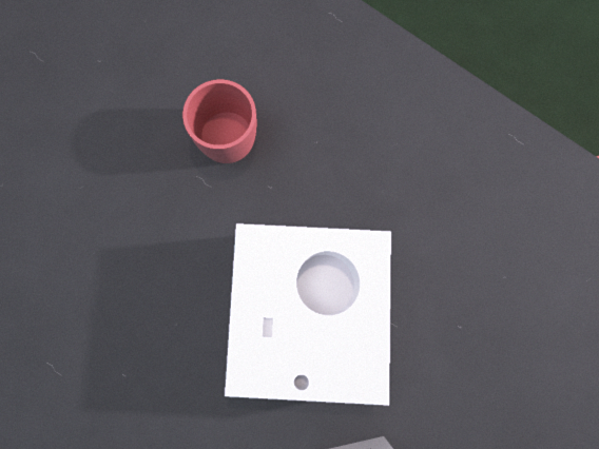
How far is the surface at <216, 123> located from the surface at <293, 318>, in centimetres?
15.0
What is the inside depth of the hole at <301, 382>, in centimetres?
1.4
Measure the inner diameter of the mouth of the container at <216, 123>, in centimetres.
4.0
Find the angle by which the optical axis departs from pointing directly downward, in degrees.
9
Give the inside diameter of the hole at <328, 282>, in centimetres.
3.6
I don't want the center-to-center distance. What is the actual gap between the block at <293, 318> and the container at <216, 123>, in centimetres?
4.8
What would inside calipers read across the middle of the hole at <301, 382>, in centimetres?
0.8
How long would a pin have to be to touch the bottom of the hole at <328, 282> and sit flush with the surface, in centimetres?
2.6
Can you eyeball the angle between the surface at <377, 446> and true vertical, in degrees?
0
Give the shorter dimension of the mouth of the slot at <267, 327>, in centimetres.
0.6
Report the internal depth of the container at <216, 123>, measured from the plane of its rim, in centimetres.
4.3
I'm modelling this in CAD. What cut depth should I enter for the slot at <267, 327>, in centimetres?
0.5
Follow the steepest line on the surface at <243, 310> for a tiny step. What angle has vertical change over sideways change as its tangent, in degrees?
0
